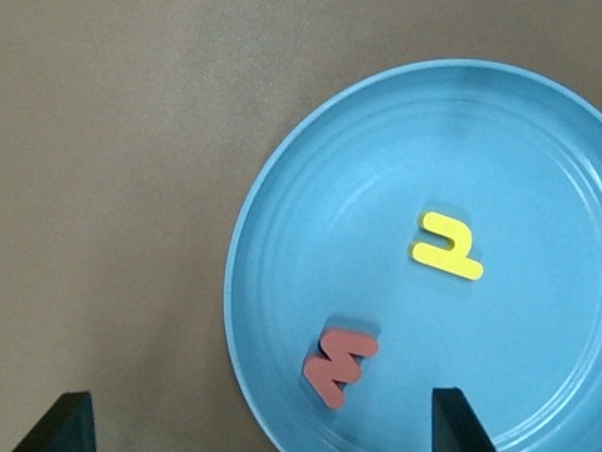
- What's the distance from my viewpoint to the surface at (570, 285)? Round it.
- 27 cm
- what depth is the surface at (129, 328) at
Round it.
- 26 cm
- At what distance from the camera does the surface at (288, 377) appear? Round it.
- 26 cm
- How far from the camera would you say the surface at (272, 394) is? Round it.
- 25 cm
